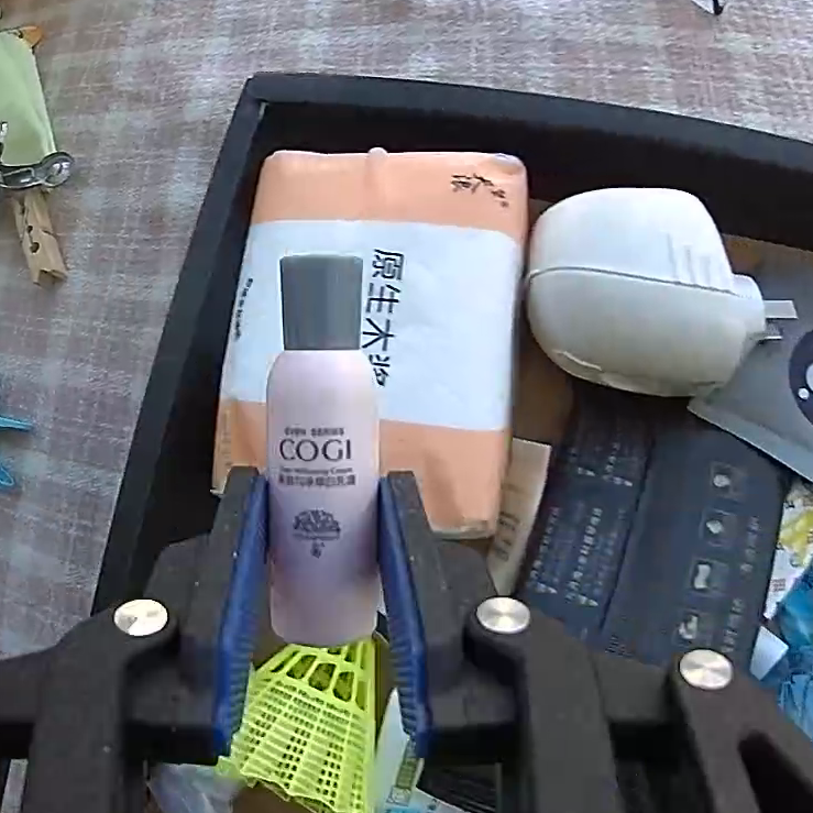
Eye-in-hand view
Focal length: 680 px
(1) Estimate depth: the pink bottle at x=321, y=405. (in cm)
Solution: 11.3
(2) Set the gripper width for the pink bottle at x=321, y=405: how wide is it (cm)?
Solution: 1.9
(3) Along the viewing direction, how far away is the black tray (cm)?
Solution: 17.3
